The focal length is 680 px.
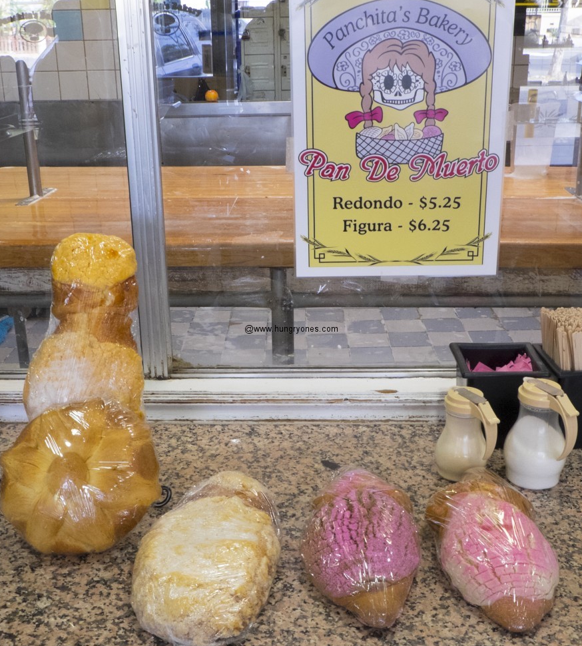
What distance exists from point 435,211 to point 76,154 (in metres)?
0.58

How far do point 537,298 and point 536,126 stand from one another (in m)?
0.29

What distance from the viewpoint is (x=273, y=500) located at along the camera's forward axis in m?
0.86

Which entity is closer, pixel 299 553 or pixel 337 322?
pixel 299 553

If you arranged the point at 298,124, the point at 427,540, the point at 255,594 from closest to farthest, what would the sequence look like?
the point at 255,594, the point at 427,540, the point at 298,124

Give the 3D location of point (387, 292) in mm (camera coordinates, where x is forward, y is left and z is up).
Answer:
(1159, -164, 53)

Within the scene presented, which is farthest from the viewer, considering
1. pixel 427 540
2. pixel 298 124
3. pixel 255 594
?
pixel 298 124

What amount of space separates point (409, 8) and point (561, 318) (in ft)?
1.64

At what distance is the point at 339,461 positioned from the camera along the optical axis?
1021mm

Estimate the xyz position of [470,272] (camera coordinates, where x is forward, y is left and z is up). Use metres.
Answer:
(1.12, -0.29, 0.08)

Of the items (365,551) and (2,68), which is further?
(2,68)

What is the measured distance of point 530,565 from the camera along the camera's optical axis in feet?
2.30

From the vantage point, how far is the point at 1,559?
0.82 meters

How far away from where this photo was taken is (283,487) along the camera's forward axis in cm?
95

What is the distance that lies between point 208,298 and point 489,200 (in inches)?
19.2

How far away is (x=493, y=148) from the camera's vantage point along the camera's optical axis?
1.04 meters

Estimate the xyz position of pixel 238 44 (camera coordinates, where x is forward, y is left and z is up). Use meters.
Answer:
(1.00, 0.08, 0.41)

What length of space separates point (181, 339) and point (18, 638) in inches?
23.0

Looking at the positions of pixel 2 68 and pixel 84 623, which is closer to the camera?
pixel 84 623

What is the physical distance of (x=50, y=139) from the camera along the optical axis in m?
1.11

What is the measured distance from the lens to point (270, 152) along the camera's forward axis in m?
1.05

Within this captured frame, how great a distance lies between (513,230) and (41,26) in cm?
81

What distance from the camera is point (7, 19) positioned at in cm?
106
